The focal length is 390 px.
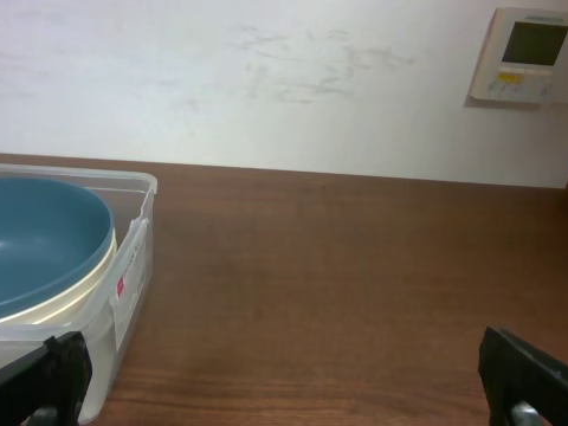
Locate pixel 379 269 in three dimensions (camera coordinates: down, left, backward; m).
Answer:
(0.061, -0.103, -0.420)

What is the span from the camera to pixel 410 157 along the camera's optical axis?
0.630m

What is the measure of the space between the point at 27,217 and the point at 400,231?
40.8 centimetres

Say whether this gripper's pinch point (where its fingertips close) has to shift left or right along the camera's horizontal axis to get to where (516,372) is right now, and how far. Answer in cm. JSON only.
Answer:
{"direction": "right", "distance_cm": 5.1}

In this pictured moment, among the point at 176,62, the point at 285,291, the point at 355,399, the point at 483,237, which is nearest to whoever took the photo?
the point at 355,399

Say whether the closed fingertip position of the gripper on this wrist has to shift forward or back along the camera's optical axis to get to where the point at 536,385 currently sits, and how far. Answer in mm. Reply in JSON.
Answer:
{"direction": "back", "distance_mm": 20}

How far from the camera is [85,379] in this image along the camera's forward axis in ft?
0.304

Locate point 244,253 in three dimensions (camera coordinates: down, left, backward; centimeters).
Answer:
(4.4, 4.3, -41.7)

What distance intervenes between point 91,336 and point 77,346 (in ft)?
0.420

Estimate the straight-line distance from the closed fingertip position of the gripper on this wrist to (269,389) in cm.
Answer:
20.4

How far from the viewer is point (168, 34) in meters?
0.521

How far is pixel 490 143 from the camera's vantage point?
625mm

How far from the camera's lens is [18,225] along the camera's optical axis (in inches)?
12.82

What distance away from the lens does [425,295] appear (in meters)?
0.389

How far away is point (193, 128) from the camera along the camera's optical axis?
1.927 feet

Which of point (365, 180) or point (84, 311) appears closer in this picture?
point (84, 311)

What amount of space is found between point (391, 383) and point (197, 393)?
0.475ft

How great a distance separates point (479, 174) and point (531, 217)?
0.370ft

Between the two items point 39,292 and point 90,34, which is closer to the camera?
point 39,292

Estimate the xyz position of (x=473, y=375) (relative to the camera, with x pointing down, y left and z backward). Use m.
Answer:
(0.130, -0.151, -0.308)

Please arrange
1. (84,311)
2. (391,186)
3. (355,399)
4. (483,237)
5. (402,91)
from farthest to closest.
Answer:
(391,186) > (402,91) > (483,237) > (355,399) > (84,311)

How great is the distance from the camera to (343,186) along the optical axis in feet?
1.958

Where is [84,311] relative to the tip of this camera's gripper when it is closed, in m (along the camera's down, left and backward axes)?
(0.018, 0.103, -0.104)

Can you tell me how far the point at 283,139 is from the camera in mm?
603

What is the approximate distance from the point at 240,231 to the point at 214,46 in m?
0.270

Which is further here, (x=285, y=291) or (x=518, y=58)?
(x=518, y=58)

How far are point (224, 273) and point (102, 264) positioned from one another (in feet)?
0.465
